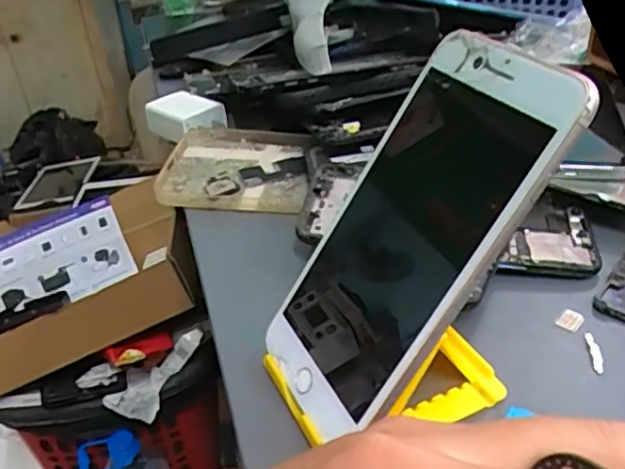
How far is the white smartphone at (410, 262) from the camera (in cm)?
23.5
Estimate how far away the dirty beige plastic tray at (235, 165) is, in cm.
43.1
